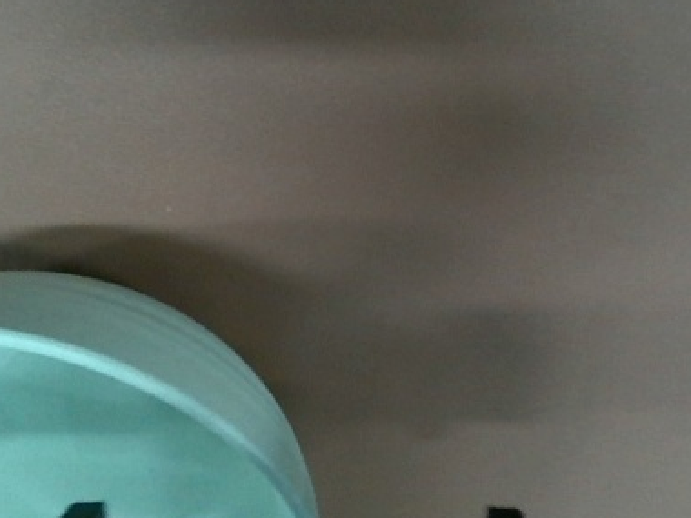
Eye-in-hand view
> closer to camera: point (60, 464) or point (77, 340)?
Point (77, 340)
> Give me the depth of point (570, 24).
14.8 centimeters
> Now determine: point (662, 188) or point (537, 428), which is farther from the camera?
Point (537, 428)
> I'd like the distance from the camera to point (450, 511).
22.2 centimeters
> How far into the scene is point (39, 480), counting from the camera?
20.0 centimeters
